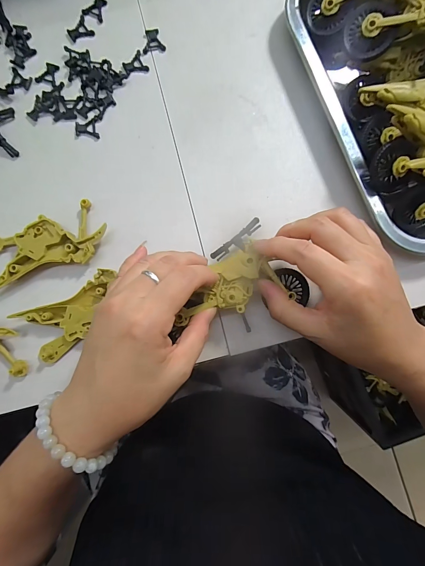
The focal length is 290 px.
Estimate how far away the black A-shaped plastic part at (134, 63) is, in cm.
26.1
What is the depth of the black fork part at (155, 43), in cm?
26.4
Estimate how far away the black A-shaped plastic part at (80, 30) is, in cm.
26.6
